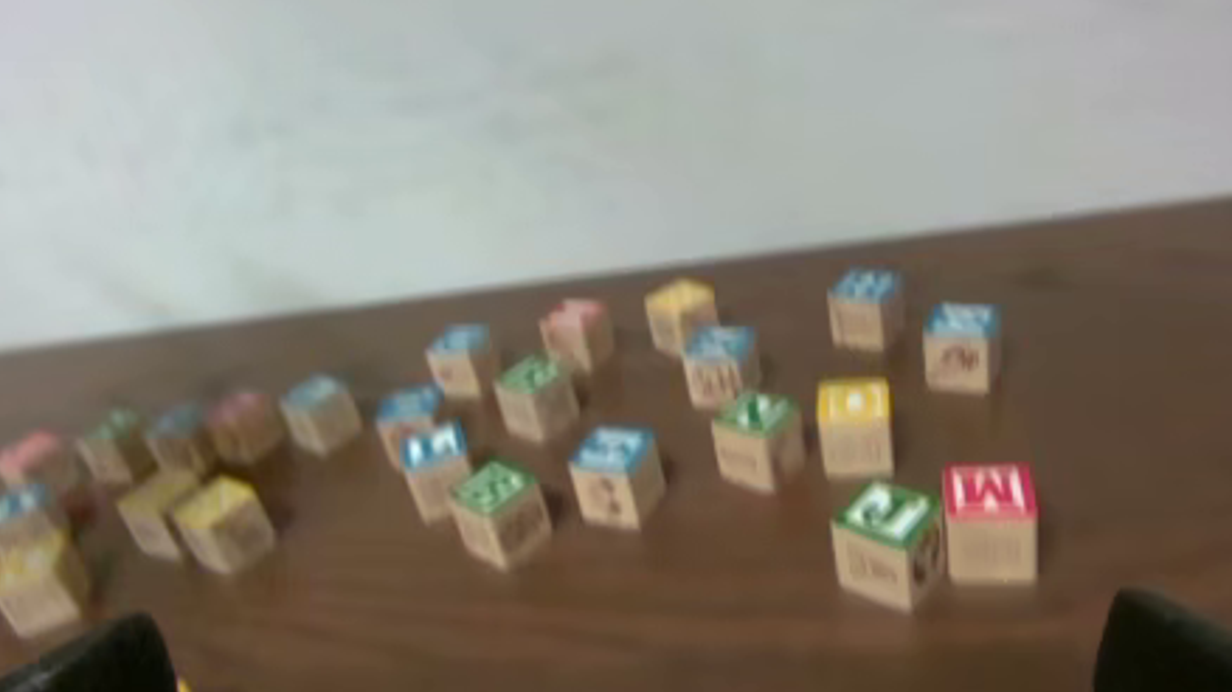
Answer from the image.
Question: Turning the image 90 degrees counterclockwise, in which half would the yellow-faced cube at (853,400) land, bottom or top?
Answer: top

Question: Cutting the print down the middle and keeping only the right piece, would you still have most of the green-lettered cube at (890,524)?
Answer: yes

